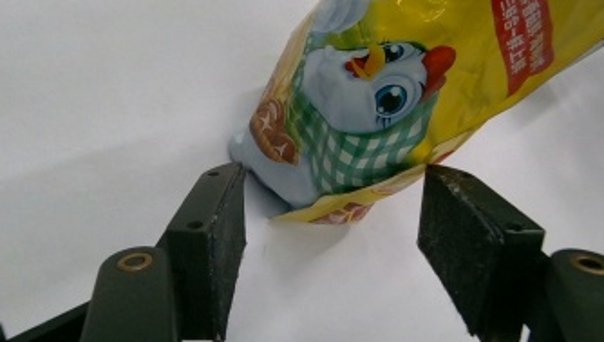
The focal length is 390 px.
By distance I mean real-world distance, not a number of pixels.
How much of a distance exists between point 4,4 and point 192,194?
139 millimetres

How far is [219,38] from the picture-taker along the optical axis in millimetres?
203

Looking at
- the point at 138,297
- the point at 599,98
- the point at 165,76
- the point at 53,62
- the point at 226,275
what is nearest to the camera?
the point at 138,297

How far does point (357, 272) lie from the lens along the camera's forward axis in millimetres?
187

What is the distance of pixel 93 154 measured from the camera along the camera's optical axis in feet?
0.497

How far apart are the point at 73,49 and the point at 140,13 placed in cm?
3.8

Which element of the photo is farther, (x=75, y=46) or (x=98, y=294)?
(x=75, y=46)

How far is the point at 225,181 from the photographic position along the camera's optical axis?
9.5 centimetres

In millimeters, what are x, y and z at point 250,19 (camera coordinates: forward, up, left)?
(219, 83, 28)

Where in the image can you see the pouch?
(382, 87)

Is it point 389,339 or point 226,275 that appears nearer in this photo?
point 226,275

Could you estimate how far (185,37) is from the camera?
0.637ft

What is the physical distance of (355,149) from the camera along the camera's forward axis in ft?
0.413

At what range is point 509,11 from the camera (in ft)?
0.322

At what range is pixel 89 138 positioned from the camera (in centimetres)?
15.3

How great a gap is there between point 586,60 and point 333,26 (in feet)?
1.297

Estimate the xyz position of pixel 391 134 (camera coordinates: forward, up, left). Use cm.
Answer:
(11.8, 1.1, -2.7)
